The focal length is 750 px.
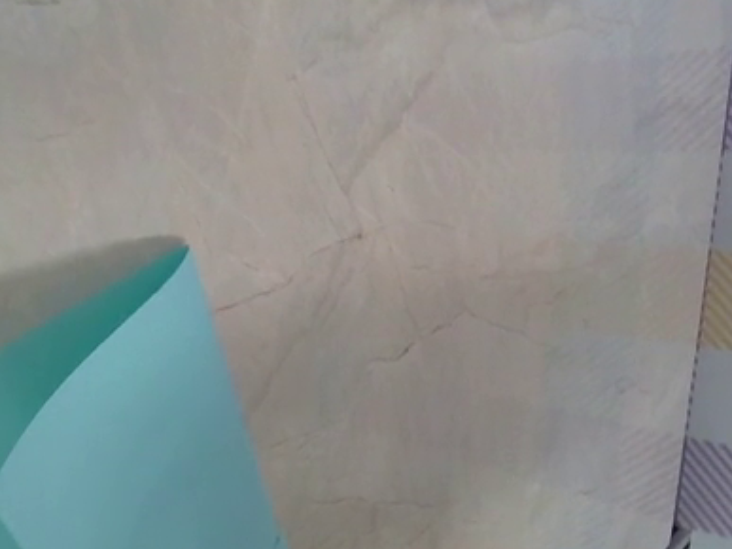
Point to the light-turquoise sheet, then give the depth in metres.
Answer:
(118, 508), 0.176 metres

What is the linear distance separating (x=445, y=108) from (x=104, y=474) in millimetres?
185

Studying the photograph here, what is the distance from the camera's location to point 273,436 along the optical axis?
0.225 m

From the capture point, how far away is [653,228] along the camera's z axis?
1.686ft

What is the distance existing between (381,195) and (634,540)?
439 mm

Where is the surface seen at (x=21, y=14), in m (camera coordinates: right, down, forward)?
(-0.071, -0.054, 0.150)

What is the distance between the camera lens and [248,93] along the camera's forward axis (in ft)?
0.671

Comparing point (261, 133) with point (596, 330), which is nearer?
point (261, 133)

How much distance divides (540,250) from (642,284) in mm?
170

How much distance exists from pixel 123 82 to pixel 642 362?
448 mm

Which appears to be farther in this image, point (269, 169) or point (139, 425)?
point (269, 169)

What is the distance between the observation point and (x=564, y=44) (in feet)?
1.210

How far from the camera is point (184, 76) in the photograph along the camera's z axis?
0.186 m

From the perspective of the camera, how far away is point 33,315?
0.512 ft

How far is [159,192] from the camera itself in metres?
0.182

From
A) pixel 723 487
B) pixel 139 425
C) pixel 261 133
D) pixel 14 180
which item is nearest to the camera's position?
pixel 14 180

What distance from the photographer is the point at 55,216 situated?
15.9 centimetres

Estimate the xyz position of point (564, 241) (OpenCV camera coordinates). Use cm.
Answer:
(9.9, -1.6, 39.4)
